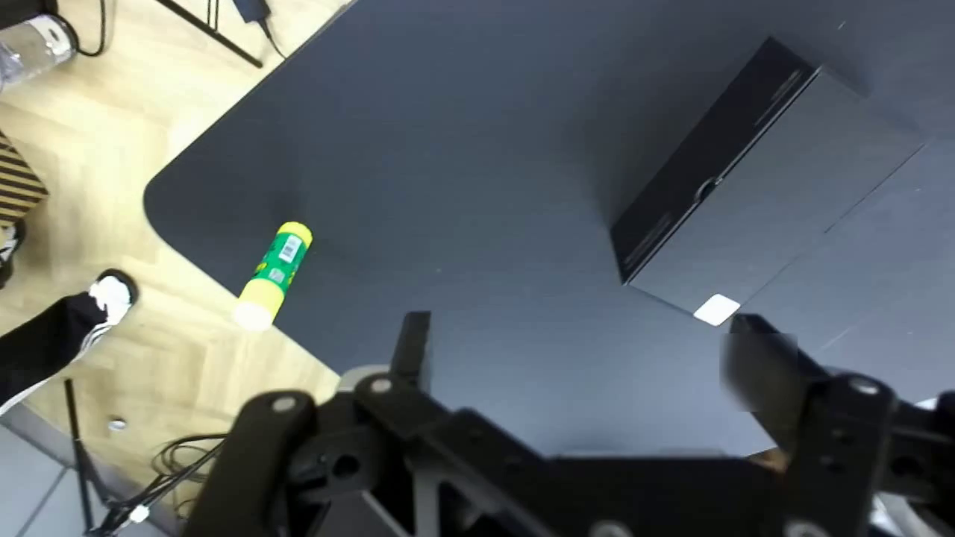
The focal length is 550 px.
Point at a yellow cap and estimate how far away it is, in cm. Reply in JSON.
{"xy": [260, 299], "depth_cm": 42.5}
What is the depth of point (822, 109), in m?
0.350
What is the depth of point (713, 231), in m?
0.411
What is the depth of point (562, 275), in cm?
53.8
